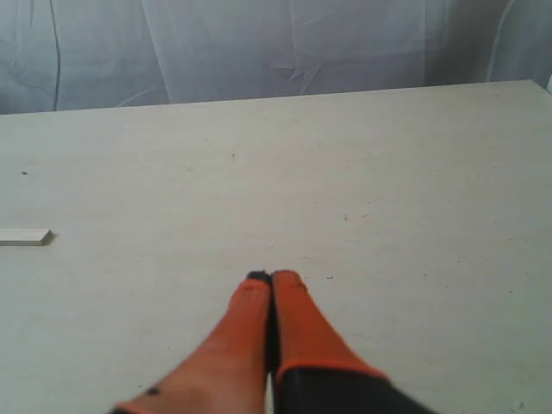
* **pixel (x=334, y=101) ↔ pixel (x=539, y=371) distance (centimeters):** 46.1
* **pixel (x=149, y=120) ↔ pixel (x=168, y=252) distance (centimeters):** 31.5
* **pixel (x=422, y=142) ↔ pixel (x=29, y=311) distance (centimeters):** 44.8
